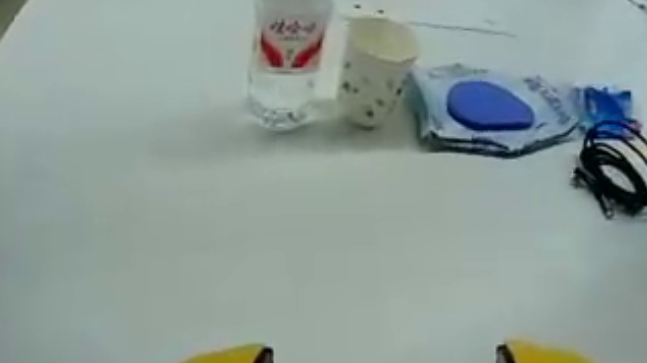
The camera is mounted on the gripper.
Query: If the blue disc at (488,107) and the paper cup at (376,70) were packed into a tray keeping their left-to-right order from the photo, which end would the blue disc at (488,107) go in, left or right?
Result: right
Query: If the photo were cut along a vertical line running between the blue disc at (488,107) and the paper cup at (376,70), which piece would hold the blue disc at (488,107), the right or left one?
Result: right
